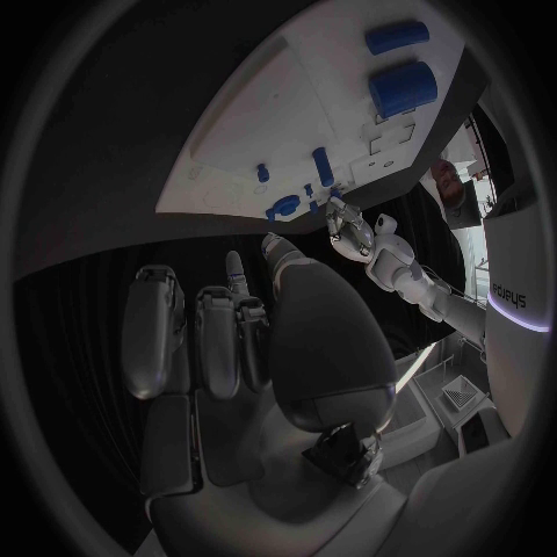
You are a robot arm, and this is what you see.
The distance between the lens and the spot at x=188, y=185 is six inches.
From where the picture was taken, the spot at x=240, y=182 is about eight inches away.
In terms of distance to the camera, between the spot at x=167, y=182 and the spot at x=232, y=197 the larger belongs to the spot at x=232, y=197.
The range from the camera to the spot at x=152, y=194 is six inches.
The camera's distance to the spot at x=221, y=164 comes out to five inches.
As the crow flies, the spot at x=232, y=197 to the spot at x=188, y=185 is three inches.
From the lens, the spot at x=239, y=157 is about five inches away.
